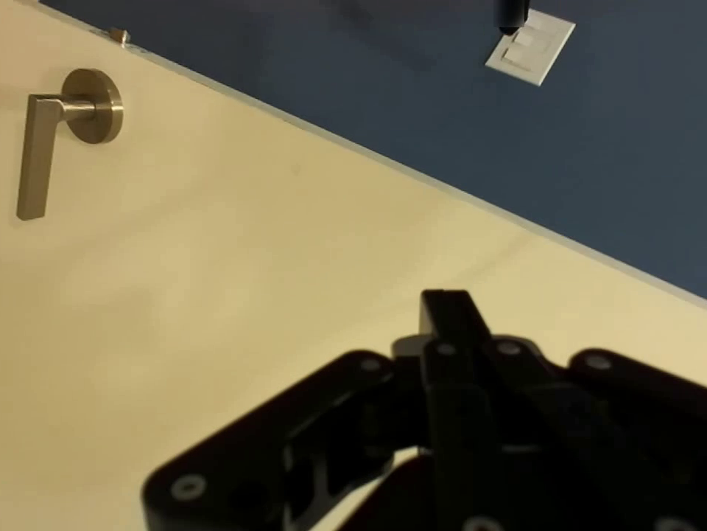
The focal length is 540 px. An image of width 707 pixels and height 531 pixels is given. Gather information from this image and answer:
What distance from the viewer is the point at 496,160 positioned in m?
1.05

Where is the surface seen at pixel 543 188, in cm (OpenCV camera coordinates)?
(36.1, -14.6, 103.1)

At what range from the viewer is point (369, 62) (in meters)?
1.14

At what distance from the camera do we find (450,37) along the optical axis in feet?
3.67

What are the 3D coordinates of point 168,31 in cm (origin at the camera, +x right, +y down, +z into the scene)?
(-41.3, -52.1, 120.2)

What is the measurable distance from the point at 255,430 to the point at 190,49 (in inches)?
49.08

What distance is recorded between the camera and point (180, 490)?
8.4 centimetres

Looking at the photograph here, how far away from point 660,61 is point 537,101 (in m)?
0.23

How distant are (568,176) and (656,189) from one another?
0.15 metres

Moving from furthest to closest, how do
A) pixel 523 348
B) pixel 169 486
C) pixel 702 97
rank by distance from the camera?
pixel 702 97, pixel 523 348, pixel 169 486

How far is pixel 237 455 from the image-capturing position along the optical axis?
0.09m

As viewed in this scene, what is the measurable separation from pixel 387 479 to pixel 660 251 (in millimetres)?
1043

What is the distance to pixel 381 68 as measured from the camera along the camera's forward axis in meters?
1.13

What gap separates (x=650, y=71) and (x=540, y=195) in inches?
12.02

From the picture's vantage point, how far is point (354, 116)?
43.90 inches

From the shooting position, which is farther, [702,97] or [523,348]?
[702,97]

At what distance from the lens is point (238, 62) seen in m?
1.17

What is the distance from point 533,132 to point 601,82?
154mm

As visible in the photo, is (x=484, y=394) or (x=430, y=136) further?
(x=430, y=136)

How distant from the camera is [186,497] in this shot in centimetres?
8.3

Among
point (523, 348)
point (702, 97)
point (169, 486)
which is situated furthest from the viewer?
point (702, 97)

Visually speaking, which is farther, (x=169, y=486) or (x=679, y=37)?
(x=679, y=37)

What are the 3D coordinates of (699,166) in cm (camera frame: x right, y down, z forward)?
(61.8, -17.7, 97.6)
